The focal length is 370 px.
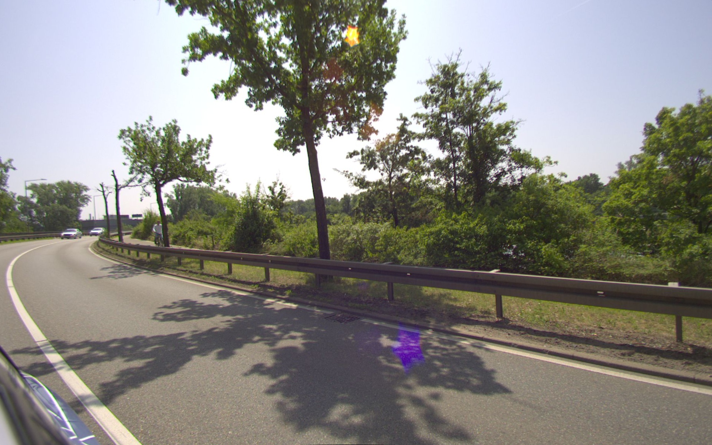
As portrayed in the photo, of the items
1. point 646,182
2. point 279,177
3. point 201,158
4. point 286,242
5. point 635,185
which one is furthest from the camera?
point 279,177

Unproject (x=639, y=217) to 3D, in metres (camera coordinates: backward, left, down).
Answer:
(-9.49, -7.42, -0.09)

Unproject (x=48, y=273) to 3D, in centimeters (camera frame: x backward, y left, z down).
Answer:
(-1310, 1069, 179)

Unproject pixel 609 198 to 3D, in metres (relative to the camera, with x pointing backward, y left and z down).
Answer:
(-8.98, -6.30, -0.54)

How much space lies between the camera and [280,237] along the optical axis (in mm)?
17542

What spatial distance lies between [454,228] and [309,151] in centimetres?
439

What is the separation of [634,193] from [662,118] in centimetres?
268

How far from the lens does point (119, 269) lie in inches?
568

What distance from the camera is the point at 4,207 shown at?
46.1 metres

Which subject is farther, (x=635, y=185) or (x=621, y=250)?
(x=635, y=185)

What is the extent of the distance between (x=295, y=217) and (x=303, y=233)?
25.9ft

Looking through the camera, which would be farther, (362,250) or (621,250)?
(362,250)

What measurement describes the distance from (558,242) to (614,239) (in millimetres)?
1119

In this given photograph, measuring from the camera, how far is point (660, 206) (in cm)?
948

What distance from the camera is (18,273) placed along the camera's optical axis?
13.6m

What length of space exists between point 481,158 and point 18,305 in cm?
1269

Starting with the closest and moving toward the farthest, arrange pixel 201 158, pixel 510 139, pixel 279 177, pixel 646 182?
pixel 646 182 → pixel 510 139 → pixel 201 158 → pixel 279 177

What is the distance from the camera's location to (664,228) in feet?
27.9

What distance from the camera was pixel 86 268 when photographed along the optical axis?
15.0 m

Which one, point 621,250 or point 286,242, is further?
point 286,242

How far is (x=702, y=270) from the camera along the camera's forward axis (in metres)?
6.71

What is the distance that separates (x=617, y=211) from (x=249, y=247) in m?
14.1

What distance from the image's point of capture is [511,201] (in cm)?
1015
